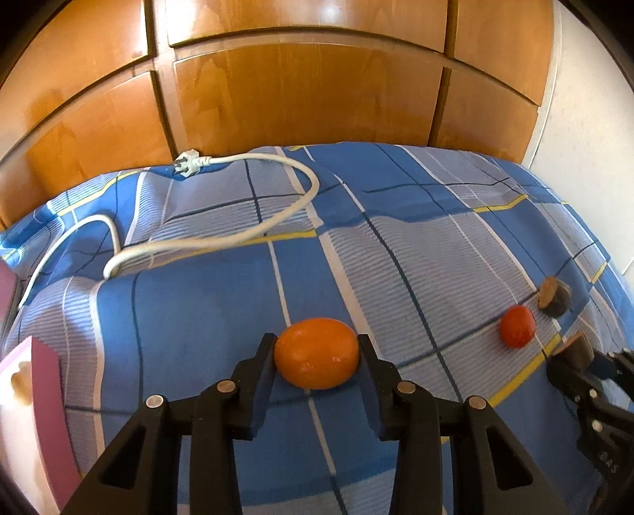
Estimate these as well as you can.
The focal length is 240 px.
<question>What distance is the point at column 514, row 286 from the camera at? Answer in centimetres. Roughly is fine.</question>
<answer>approximately 16 cm</answer>
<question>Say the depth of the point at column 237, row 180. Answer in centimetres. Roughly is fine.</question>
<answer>approximately 21 cm</answer>
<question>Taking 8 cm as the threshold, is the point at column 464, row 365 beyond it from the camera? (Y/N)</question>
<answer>Y</answer>
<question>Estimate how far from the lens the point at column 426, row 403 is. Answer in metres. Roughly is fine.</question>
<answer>approximately 0.06 m</answer>
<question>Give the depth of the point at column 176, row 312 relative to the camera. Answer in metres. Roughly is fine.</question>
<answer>approximately 0.13 m</answer>
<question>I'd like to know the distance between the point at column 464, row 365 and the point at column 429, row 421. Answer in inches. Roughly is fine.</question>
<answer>approximately 3 in</answer>
